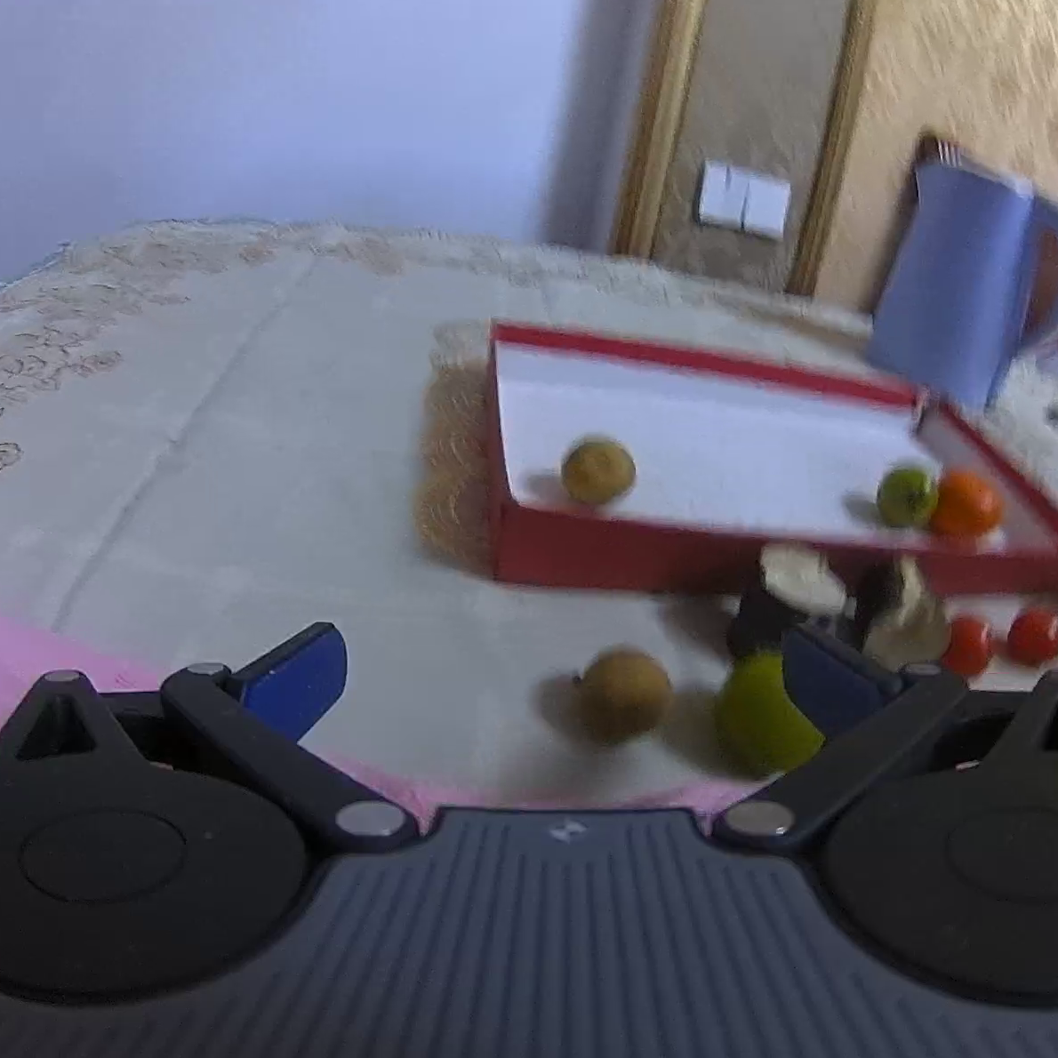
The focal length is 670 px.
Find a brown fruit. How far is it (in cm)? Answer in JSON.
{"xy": [598, 469], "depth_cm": 26.9}
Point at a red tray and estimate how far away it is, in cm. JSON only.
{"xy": [644, 549], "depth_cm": 22.3}
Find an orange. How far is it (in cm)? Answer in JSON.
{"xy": [967, 502], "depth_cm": 30.1}
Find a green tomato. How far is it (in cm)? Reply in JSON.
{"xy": [907, 493], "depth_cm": 30.0}
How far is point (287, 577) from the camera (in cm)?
20.7
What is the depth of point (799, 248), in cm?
107.8
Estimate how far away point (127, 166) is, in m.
0.761
